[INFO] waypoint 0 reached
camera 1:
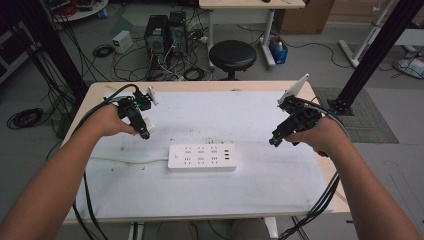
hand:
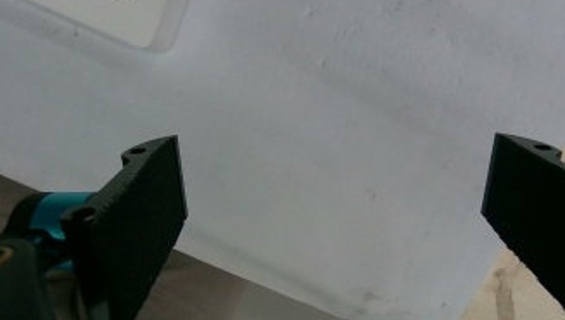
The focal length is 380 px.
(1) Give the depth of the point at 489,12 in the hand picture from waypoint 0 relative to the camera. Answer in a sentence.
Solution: The scene depth at the point at 489,12 in the hand picture from waypoint 0 is 9.3 inches.
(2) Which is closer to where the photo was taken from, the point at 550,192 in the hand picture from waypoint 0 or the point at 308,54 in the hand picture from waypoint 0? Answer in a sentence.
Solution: The nearer to the camera, of the point at 550,192 in the hand picture from waypoint 0 and the point at 308,54 in the hand picture from waypoint 0, is the point at 550,192 in the hand picture from waypoint 0.
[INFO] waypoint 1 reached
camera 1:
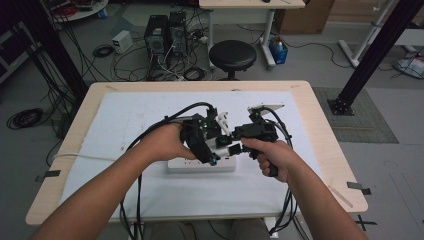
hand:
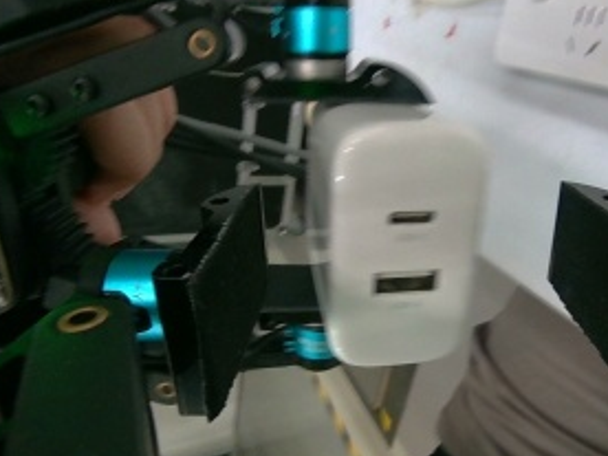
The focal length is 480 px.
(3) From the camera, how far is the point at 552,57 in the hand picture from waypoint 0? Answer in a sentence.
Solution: From the lens, the point at 552,57 in the hand picture from waypoint 0 is about 9.4 inches away.
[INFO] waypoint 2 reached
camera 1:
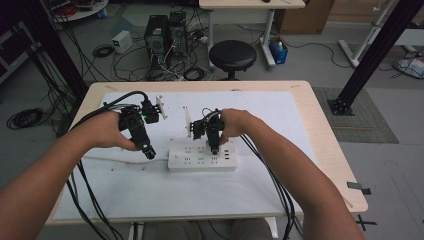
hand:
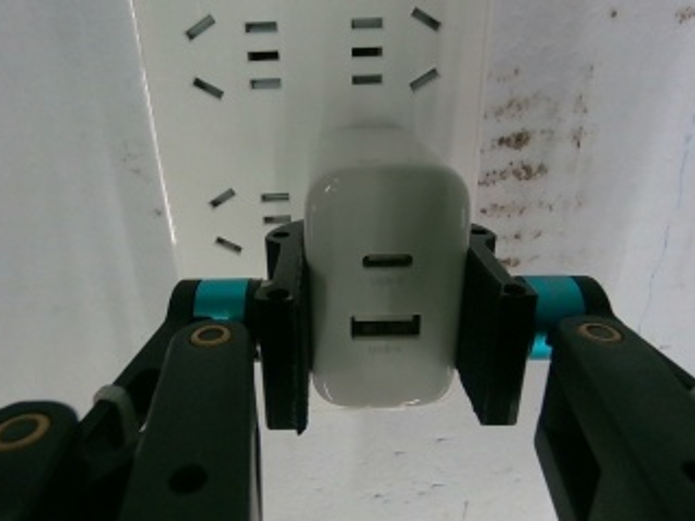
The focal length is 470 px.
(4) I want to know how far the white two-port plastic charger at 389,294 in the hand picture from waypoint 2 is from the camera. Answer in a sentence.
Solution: The camera is separated from the white two-port plastic charger at 389,294 in the hand picture from waypoint 2 by 3.6 inches.
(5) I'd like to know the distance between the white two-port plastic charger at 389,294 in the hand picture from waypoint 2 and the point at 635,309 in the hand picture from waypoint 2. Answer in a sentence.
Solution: The distance from the white two-port plastic charger at 389,294 in the hand picture from waypoint 2 to the point at 635,309 in the hand picture from waypoint 2 is 5.6 inches.
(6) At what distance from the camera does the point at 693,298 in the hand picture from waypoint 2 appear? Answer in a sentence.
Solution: The point at 693,298 in the hand picture from waypoint 2 lies at roughly 7.4 inches from the camera.
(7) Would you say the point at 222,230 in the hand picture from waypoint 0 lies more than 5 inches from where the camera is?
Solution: Yep.
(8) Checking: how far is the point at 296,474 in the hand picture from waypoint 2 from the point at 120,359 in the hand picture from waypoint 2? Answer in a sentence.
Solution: Going straight from the point at 296,474 in the hand picture from waypoint 2 to the point at 120,359 in the hand picture from waypoint 2 covers 3.6 inches.
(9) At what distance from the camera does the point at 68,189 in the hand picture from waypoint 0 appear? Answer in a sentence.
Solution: The z-distance from the camera to the point at 68,189 in the hand picture from waypoint 0 is 11.2 inches.
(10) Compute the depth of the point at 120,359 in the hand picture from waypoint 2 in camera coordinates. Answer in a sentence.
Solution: The point at 120,359 in the hand picture from waypoint 2 is at a depth of 7.0 inches.
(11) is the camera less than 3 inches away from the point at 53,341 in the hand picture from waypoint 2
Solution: Nope.
